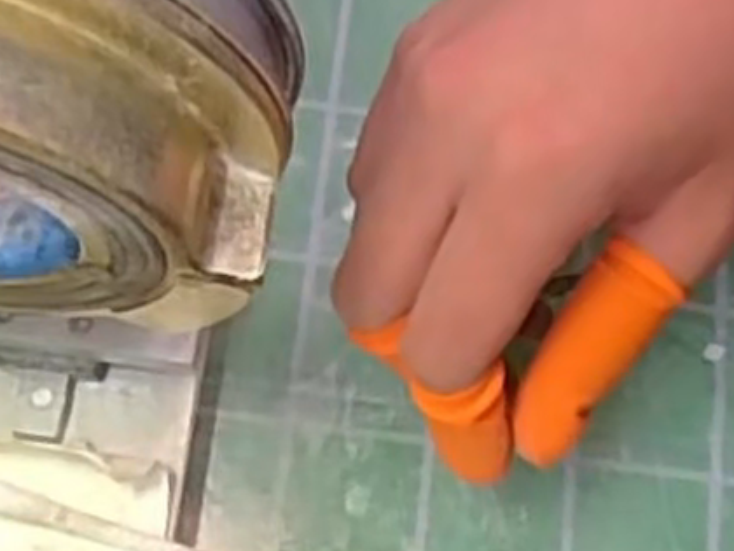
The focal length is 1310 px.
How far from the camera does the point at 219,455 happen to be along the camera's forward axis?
0.35 meters

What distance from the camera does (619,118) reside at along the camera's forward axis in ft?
0.88

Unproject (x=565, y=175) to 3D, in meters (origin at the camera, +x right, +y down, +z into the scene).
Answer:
(0.039, -0.020, 0.264)

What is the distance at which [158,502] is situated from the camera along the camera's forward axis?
32.3 centimetres

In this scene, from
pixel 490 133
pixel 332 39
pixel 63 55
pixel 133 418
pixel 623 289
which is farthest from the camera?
pixel 332 39

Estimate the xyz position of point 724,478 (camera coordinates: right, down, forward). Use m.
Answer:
(0.096, 0.055, 0.356)

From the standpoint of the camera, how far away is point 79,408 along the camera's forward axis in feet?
1.09

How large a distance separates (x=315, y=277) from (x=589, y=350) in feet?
0.32

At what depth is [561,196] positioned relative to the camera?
0.27 m

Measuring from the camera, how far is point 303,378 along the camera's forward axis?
1.185 feet

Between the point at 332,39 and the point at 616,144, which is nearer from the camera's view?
the point at 616,144

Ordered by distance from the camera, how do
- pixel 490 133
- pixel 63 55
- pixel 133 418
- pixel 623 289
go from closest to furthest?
1. pixel 63 55
2. pixel 490 133
3. pixel 623 289
4. pixel 133 418

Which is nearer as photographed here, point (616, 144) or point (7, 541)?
point (616, 144)

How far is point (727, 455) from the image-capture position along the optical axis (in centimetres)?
35.8

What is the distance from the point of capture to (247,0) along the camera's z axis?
0.21 metres

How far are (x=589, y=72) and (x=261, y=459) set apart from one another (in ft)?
0.47

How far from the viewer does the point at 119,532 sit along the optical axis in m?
0.32

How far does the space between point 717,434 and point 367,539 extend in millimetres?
99

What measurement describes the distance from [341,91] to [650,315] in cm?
13.3

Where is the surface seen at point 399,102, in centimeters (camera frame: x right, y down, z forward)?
(0.7, -3.9, 29.6)

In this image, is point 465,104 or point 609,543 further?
point 609,543

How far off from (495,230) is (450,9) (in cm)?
6.0

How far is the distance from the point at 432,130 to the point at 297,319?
0.11 metres
